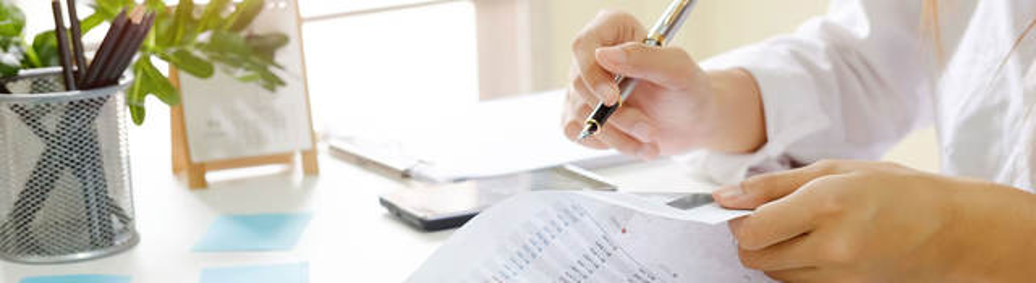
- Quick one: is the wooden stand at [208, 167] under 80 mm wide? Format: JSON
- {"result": false}
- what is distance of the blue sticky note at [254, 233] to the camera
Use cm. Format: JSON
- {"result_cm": 127}
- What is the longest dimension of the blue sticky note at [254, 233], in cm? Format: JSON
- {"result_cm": 9}
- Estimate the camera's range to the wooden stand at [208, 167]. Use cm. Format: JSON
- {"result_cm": 140}
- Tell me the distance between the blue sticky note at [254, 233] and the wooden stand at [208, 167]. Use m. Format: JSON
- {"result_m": 0.15}
